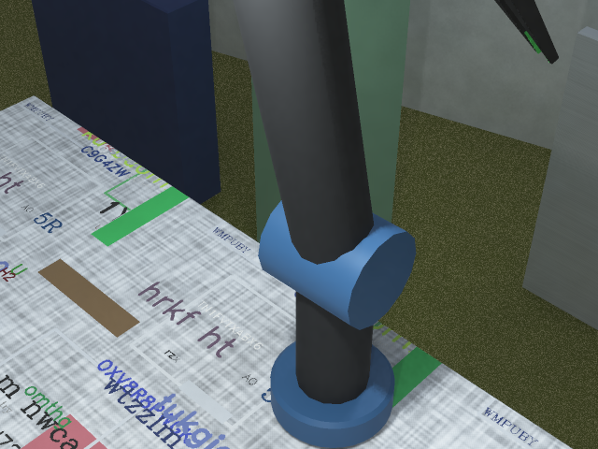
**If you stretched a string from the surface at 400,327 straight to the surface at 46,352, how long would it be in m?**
1.390

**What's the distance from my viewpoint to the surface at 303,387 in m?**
0.840

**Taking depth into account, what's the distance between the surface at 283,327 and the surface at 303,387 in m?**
0.119

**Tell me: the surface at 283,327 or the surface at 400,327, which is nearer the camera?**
surface at 283,327

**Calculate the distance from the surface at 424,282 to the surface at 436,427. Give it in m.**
1.492

